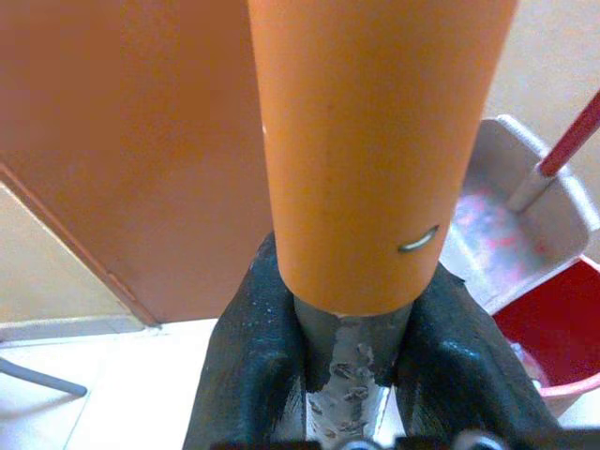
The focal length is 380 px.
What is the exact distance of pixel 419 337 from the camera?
0.212 feet

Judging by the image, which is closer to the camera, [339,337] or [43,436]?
[339,337]

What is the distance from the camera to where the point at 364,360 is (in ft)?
0.222

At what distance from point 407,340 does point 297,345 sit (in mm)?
20

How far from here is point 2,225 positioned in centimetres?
82.9

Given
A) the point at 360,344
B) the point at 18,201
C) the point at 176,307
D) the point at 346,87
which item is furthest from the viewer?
the point at 176,307

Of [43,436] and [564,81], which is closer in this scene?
[564,81]

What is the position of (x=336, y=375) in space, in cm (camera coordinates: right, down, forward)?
(0.6, 2.8, 7.1)

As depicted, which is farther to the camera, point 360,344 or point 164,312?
point 164,312

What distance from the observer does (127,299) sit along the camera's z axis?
0.981m

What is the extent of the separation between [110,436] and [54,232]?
478 millimetres

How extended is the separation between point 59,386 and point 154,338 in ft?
0.773

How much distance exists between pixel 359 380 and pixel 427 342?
1.7cm

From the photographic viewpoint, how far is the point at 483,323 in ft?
0.204

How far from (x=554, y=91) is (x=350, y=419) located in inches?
24.29

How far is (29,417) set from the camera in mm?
942

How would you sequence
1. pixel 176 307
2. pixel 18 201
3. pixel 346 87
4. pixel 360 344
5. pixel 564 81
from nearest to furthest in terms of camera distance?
pixel 346 87, pixel 360 344, pixel 564 81, pixel 18 201, pixel 176 307

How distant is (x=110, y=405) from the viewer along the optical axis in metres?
0.919

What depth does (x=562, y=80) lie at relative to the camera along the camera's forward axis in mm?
524

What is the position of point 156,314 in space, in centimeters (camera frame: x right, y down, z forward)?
(-39.9, 23.7, 103.5)

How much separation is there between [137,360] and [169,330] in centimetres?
10.7

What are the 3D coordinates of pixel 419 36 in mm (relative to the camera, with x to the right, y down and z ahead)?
(12, -20, 40)

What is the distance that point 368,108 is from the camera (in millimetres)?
45
